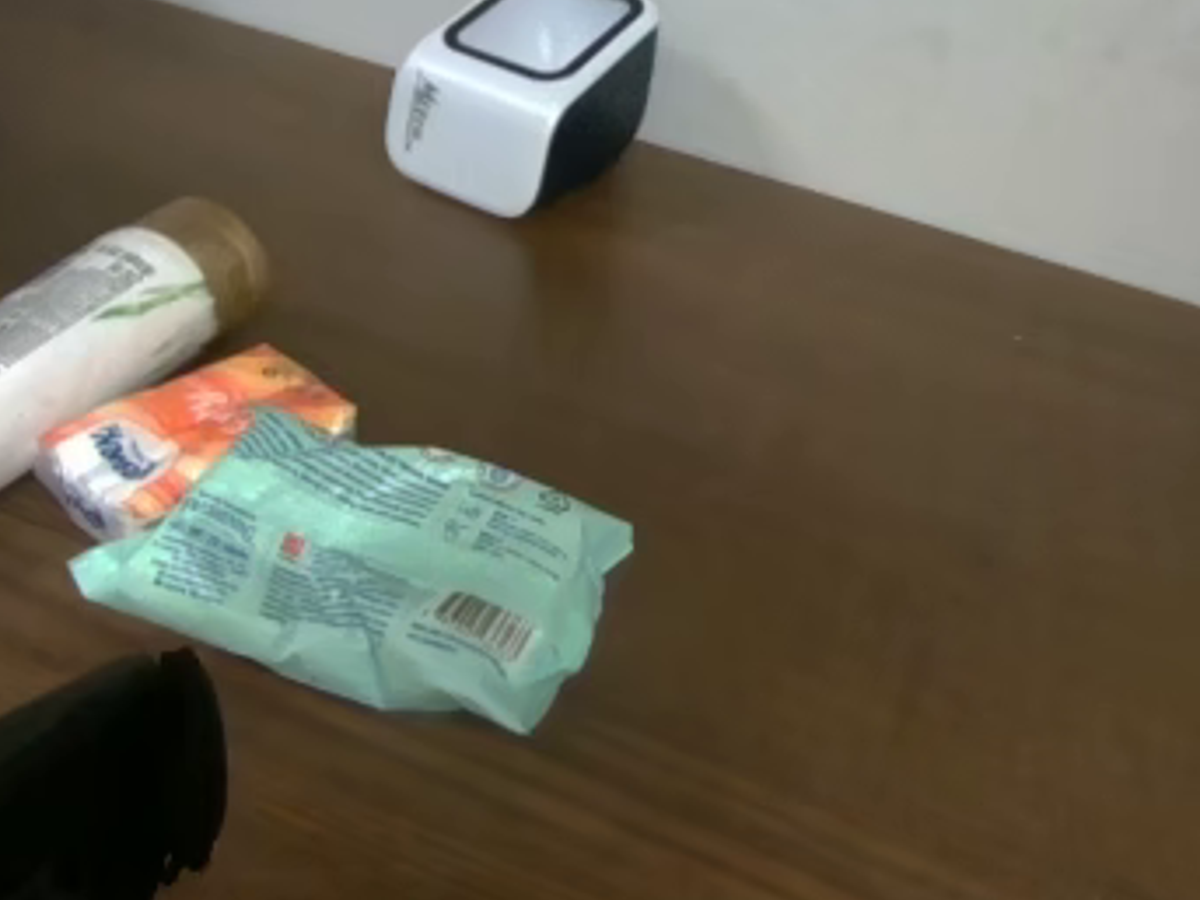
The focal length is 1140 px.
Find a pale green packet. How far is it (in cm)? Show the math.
Location: (383, 565)
Edge pixels: (189, 493), (587, 647)
Apparent span = sqrt((587 - 189)^2 + (647 - 493)^2) = 427 px
Real span ≈ 10.8 cm
Distance = focal length * real span / apparent span = 1140 * 10.8 / 427 = 28.8 cm
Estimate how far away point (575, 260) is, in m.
0.51
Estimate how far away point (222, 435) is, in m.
0.33
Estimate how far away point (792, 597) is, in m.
0.35
